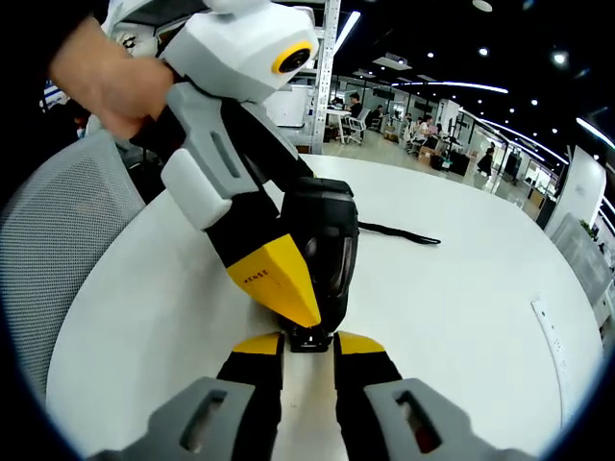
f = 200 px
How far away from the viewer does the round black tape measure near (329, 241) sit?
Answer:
Somewhere near 10.4 centimeters.
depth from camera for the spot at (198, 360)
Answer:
About 10.3 centimeters.
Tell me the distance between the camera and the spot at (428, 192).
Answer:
About 37.5 centimeters from the camera.
